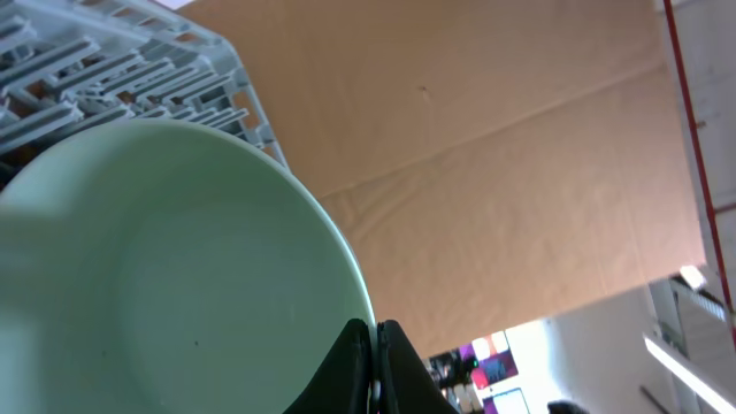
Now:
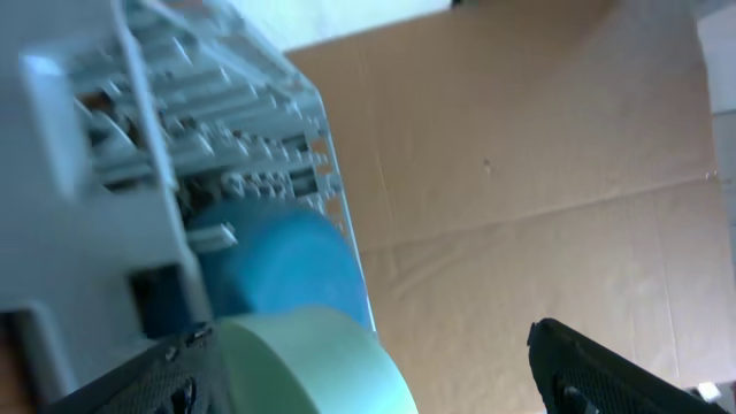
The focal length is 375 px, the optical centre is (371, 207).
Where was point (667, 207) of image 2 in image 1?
[617, 106]
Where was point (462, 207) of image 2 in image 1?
[408, 140]
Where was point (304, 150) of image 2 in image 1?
[226, 105]
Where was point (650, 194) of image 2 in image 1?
[598, 96]
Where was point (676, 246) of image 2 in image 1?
[629, 145]
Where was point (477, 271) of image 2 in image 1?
[434, 203]
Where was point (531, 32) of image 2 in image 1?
out of view
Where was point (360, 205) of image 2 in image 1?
[304, 155]
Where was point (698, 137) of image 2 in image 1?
[642, 25]
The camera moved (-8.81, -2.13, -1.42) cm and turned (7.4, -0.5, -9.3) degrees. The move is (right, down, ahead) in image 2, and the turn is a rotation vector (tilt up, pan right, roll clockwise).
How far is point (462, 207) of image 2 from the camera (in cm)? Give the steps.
Match in image 1: (408, 140)
Lens distortion: small
With the camera's turn undone = (408, 140) rotated by (-7.4, 0.5, 9.3) degrees = (417, 196)
Parallax in x = 417 - 462 = -45 px
Pixels from centre = 417 - 371 = 46 px
Depth = (focal length * move right - pixels from centre * move ahead) / parallax = (375 * (-8.81) - 46 * (-1.42)) / (-45) = (-3303.75 - (-65.32)) / (-45) = -3238.43 / (-45) = 72.0 cm
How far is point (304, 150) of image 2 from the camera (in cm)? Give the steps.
Match in image 1: (226, 105)
Lens distortion: small
With the camera's turn undone = (226, 105) rotated by (-7.4, 0.5, 9.3) degrees = (248, 135)
Parallax in x = 248 - 304 = -56 px
Pixels from centre = 248 - 371 = -123 px
Depth = (focal length * move right - pixels from centre * move ahead) / parallax = (375 * (-8.81) - (-123) * (-1.42)) / (-56) = (-3303.75 - 174.66) / (-56) = -3478.41 / (-56) = 62.1 cm
